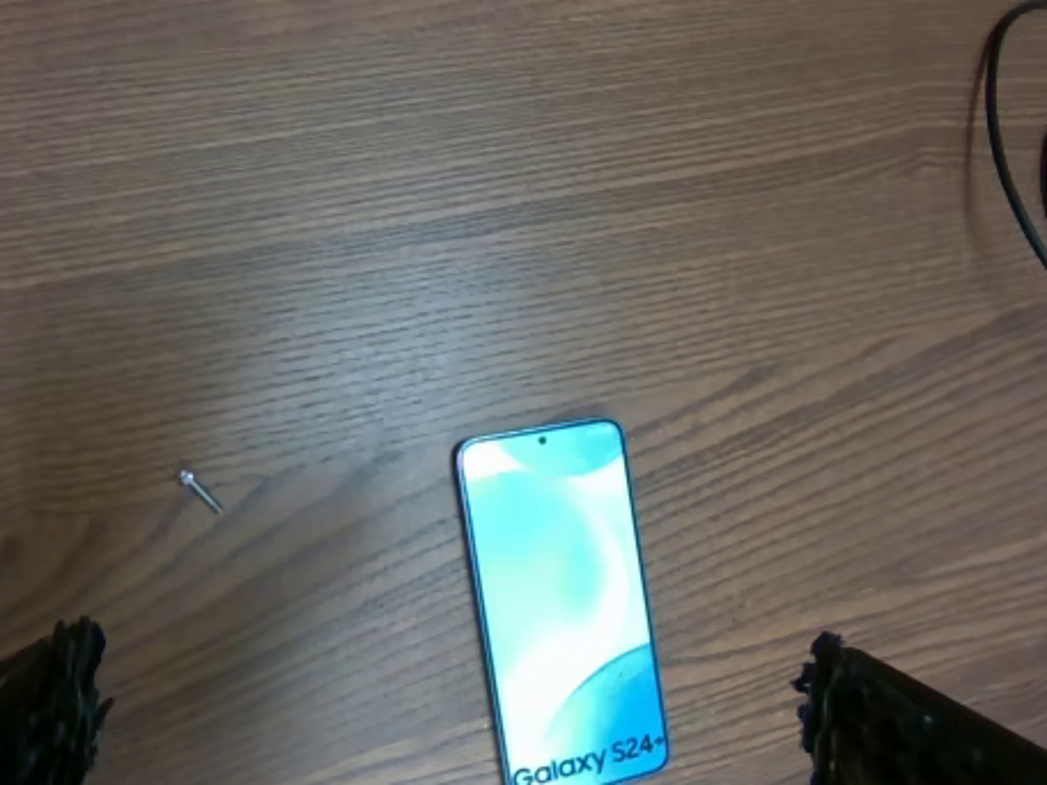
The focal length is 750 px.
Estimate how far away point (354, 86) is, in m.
0.310
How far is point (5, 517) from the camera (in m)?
0.273
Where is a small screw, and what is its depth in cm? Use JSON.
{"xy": [189, 478], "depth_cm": 28.8}
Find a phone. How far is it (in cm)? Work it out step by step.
Pixel: (540, 473)
Edge pixels: (480, 626), (646, 600)
Span in pixels = √((646 - 480)² + (626 - 600)²) = 168 px
Actual span ≈ 7.4 cm
Distance from the camera = focal length × actual span / span in pixels = 750 × 7.4 / 168 = 33.0 cm
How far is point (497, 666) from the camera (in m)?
0.309
